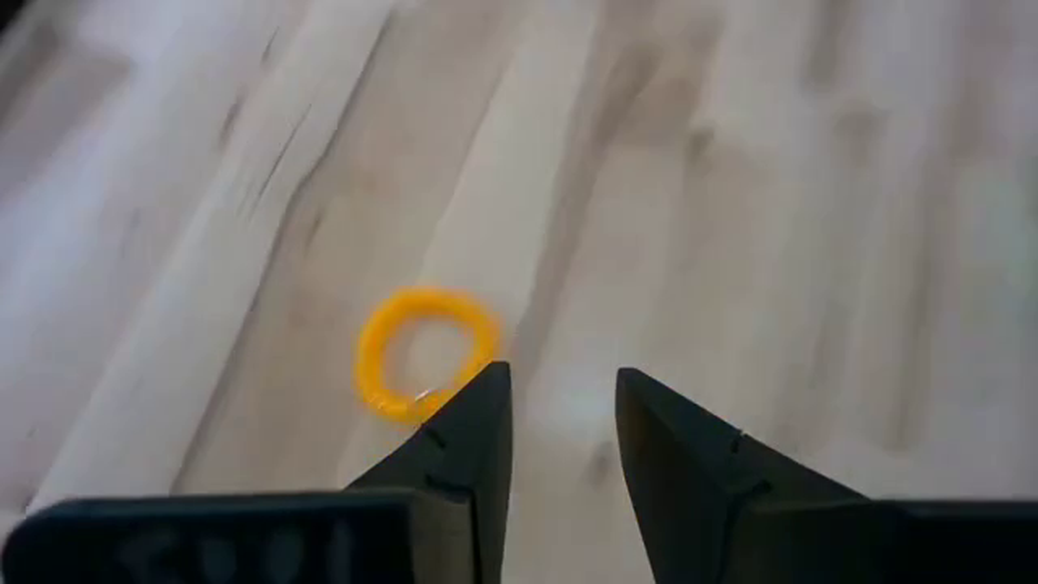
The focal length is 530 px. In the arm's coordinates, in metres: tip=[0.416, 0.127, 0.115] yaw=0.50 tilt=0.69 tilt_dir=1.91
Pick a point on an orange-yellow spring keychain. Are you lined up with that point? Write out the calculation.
Orange-yellow spring keychain: pixel (419, 302)
Spot straight below the gripper: (517, 429)
Offset right in the picture: about -0.039 m
Offset up in the picture: about 0.048 m
Picture right, in the arm's axes = (cos(yaw), sin(yaw)) = (cos(0.50), sin(0.50)) = (0.878, 0.479)
Picture up, in the arm's axes = (-sin(yaw), cos(yaw)) = (-0.479, 0.878)
Move = offset right * picture right + offset up * picture up = -0.039 * (0.878, 0.479) + 0.048 * (-0.479, 0.878) = (-0.057, 0.023) m
Target = tip + move = (0.416, 0.127) + (-0.057, 0.023) = (0.359, 0.150) m
Distance to move = sqrt((-0.057)^2 + 0.023^2) = 0.061 m
Lined up (within 0.02 m)? 0.061 >= 0.02, so no
